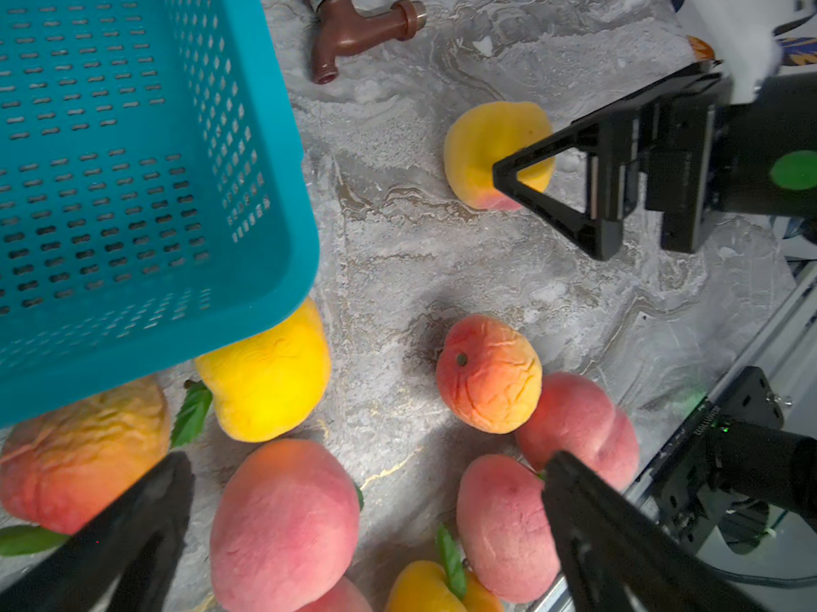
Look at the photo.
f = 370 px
Camera frame vertical offset sign from the gripper's centerline for the brown tap located at (352,32) = up
the basket located at (85,231) in-plane gripper correction (centimeters) = 16.9 to the left / 0.6 up
forward gap from the fingertips along the approach axis to the brown tap located at (352,32) (centimeters) = 24.9
